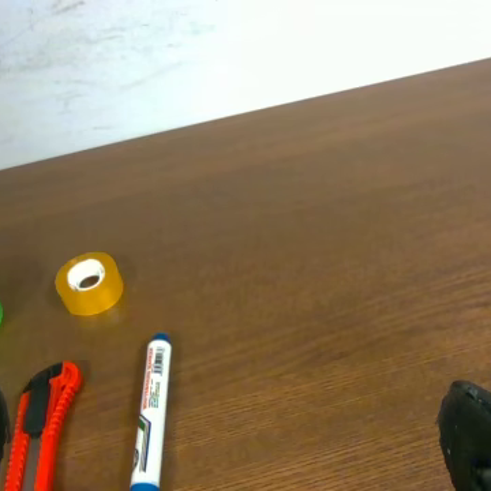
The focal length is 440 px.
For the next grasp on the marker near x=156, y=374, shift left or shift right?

Left

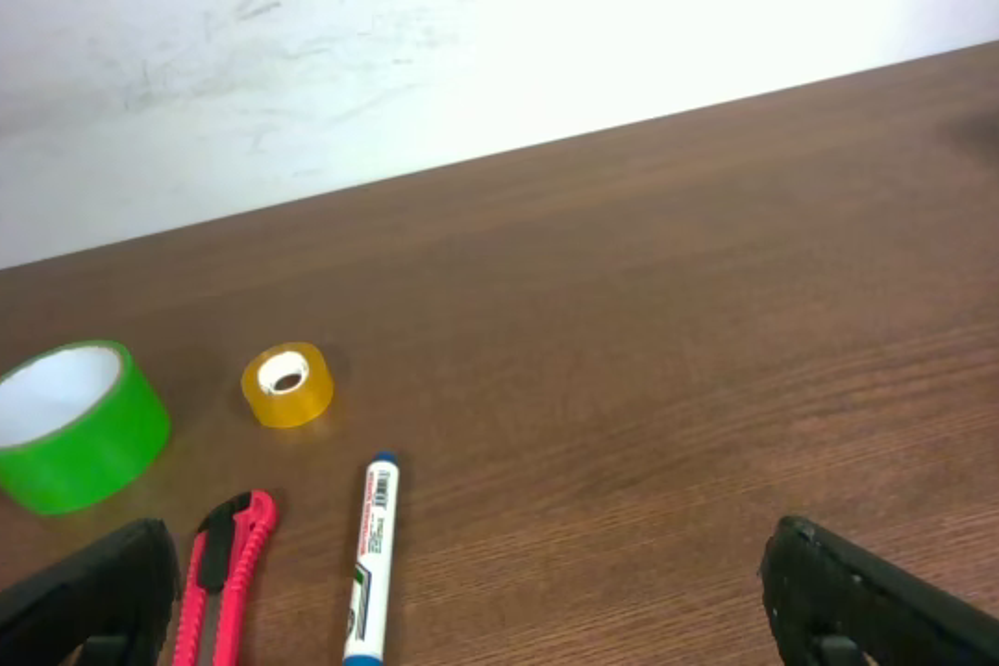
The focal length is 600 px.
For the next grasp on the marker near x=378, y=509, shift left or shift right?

Left

